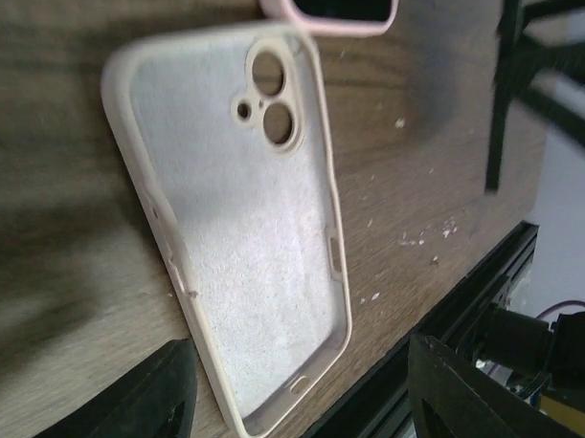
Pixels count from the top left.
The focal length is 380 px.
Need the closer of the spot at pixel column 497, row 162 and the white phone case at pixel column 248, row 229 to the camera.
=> white phone case at pixel column 248, row 229
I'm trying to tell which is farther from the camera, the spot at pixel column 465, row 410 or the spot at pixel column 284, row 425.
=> spot at pixel column 284, row 425
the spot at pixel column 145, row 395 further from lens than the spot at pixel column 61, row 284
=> No.
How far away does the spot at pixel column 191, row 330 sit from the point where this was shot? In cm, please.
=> 12.8
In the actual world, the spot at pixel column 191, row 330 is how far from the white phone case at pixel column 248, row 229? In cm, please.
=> 4.1
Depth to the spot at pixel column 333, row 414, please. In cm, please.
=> 22.4
